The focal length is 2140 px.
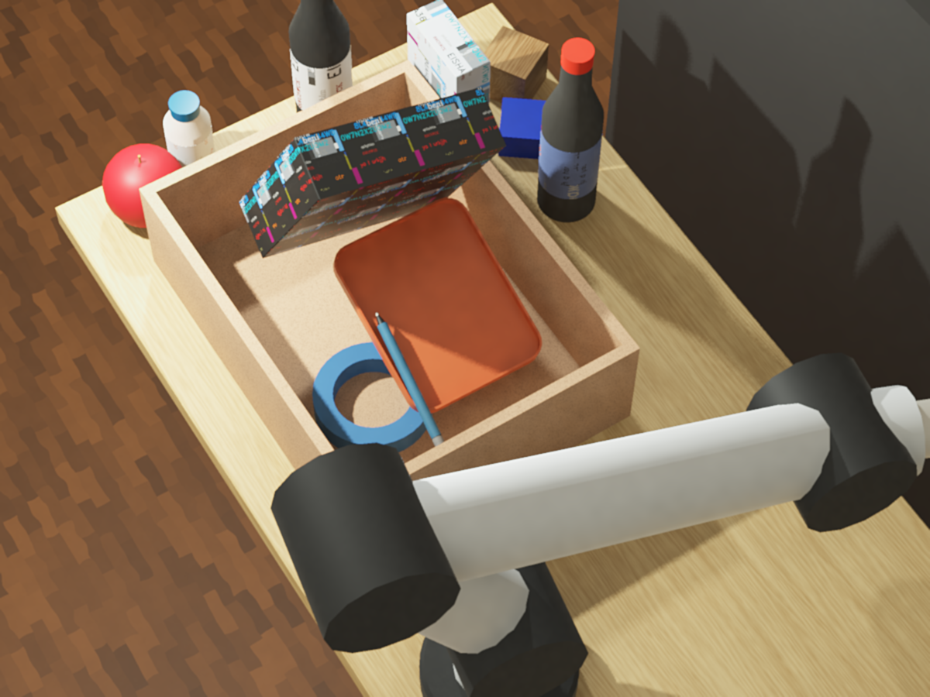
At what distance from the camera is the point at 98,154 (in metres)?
3.35

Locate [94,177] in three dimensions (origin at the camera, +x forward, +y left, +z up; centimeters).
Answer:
(332.5, 57.6, 26.6)

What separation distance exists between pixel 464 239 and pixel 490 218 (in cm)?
5.8

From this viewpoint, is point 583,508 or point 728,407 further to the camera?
point 728,407

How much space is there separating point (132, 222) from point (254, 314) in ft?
0.51

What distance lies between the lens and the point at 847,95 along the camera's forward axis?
2118mm

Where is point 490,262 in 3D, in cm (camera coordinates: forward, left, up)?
(204.1, -2.4, 8.2)

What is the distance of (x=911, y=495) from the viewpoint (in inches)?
94.40

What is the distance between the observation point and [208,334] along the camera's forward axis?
6.763 ft

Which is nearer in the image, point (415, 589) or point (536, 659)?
point (415, 589)

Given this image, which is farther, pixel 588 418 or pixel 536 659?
pixel 588 418

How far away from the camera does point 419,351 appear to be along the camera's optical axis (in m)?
2.01

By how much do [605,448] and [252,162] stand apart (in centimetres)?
56.0

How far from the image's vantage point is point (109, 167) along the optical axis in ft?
6.93

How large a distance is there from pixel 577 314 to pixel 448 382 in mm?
137

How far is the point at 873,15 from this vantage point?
2.01 m

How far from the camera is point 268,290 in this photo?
2110 millimetres

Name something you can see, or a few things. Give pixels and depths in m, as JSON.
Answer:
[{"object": "bottle", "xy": [570, 139], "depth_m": 2.046}, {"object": "pen", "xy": [409, 381], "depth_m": 1.976}]
